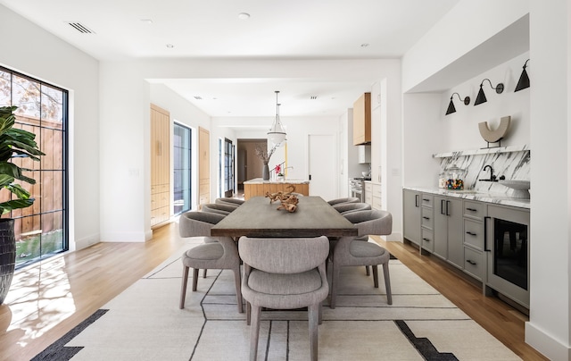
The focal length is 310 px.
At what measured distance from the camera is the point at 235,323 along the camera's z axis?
7.41 ft

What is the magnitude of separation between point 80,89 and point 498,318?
5411 millimetres

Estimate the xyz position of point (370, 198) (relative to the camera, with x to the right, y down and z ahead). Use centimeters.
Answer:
(160, 34, 589)

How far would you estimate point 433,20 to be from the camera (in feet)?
11.8

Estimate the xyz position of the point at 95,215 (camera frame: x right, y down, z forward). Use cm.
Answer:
(-289, 54, 480)

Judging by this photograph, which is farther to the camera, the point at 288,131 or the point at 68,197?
the point at 288,131

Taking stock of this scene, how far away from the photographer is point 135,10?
3.35 metres

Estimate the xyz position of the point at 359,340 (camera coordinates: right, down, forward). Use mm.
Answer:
(473, 1029, 2021)

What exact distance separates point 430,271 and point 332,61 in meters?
3.23

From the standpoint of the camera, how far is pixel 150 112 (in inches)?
212

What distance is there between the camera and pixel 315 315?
173 cm

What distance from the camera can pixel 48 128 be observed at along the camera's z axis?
3.93 metres

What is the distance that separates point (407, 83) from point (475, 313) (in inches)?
128

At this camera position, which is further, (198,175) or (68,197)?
(198,175)

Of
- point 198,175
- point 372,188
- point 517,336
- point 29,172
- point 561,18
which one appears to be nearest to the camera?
point 561,18

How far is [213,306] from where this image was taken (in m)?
2.54

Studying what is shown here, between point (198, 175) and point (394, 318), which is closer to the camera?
point (394, 318)

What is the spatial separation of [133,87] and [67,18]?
4.57 feet

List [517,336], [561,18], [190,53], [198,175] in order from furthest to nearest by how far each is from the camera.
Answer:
[198,175]
[190,53]
[517,336]
[561,18]

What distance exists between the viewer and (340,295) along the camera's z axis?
2754mm

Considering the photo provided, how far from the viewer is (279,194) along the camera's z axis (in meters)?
3.24

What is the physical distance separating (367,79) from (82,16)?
12.5 feet

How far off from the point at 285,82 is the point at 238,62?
0.92 m
